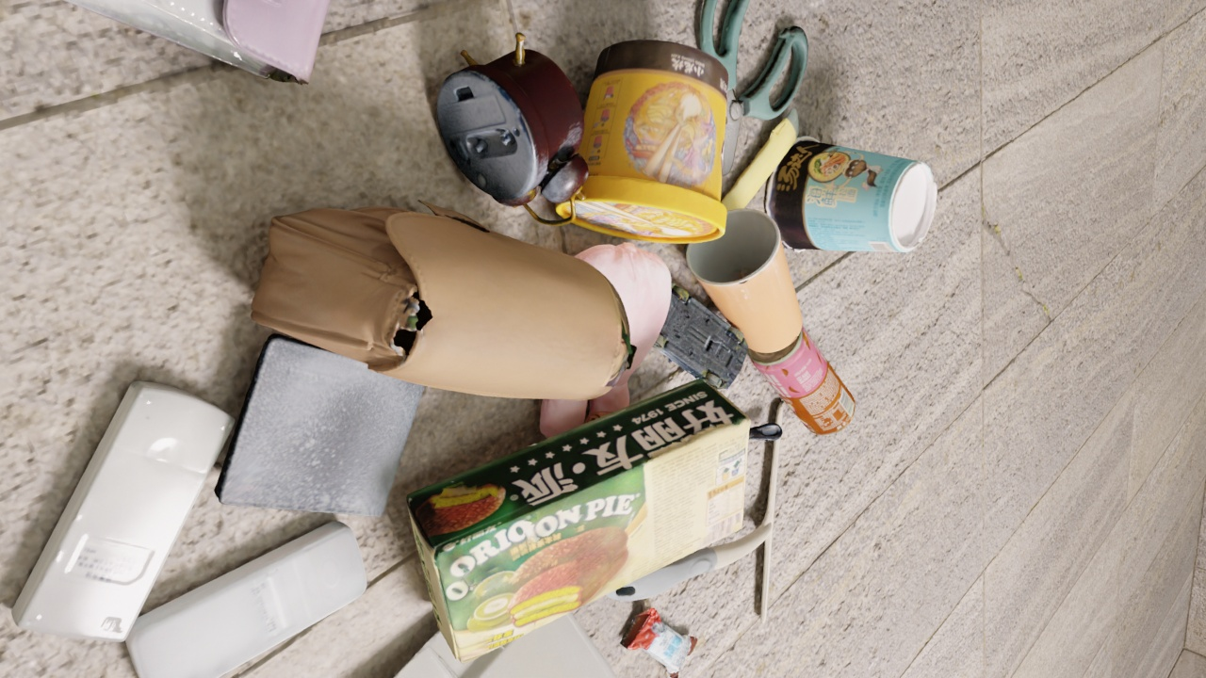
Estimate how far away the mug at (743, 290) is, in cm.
74.2
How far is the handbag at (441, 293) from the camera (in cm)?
49.2
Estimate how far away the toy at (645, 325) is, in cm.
64.4
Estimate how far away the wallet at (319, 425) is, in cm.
51.9
